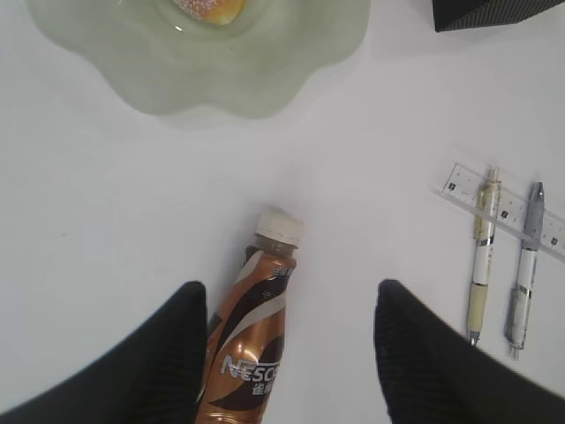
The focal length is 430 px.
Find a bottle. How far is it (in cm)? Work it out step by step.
Pixel: (245, 329)
Edges: (214, 314), (284, 325)
Apparent size = √((284 − 214)² + (325 − 314)²) = 71 px
Real size ≈ 4.9 cm
Distance from the camera = focal length × real size / apparent size = 430 × 4.9 / 71 = 29.7 cm
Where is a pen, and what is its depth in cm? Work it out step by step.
Pixel: (516, 326)
Edges: (512, 356), (539, 182)
Apparent size = √((539 − 512)² + (356 − 182)²) = 176 px
Real size ≈ 14.8 cm
Distance from the camera = focal length × real size / apparent size = 430 × 14.8 / 176 = 36.2 cm
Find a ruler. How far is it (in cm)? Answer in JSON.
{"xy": [462, 187], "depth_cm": 35.1}
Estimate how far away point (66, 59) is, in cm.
30.4
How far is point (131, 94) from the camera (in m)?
0.311
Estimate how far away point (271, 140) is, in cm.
32.9
